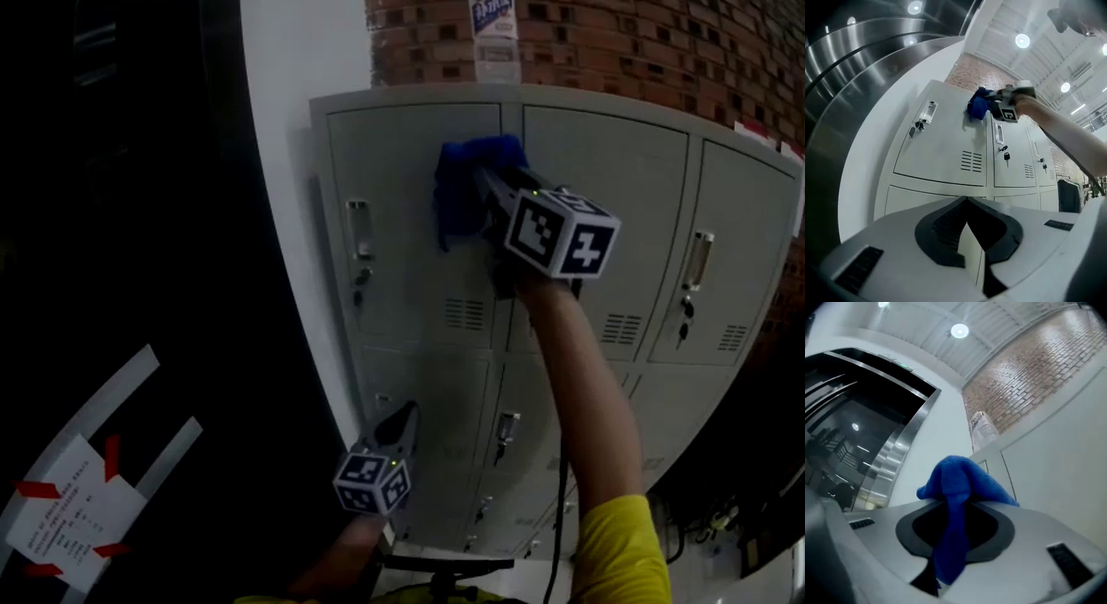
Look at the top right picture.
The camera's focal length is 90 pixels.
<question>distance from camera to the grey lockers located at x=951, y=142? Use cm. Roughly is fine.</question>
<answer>27 cm.</answer>
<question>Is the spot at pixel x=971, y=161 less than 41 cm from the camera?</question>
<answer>Yes.</answer>
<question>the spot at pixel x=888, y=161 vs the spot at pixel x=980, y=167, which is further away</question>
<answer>The spot at pixel x=980, y=167.</answer>
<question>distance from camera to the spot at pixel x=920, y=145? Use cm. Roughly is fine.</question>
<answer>24 cm.</answer>
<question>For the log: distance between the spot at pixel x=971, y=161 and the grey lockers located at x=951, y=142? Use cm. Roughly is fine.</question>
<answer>8 cm.</answer>
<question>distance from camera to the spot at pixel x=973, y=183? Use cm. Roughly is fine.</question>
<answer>24 cm.</answer>
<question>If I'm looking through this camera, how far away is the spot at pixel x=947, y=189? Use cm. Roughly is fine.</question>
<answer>22 cm.</answer>
